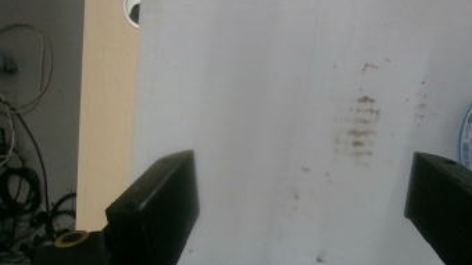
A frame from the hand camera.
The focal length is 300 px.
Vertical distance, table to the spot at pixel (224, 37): 0.0 centimetres
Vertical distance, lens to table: 32.4 centimetres
